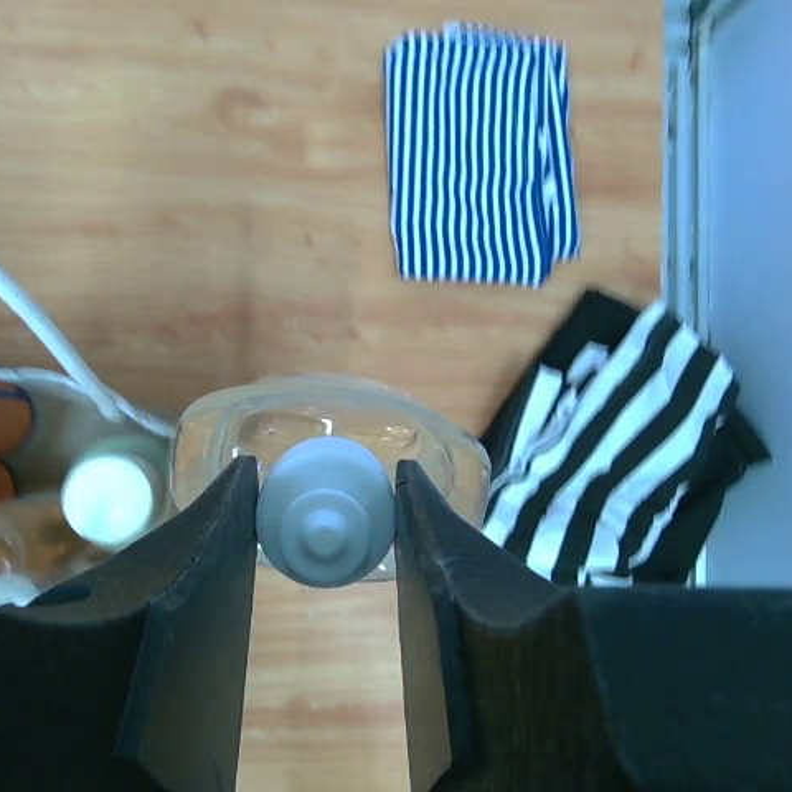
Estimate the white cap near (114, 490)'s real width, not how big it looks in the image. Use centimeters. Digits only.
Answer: 5.2
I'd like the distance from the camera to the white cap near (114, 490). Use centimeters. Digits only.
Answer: 34.5
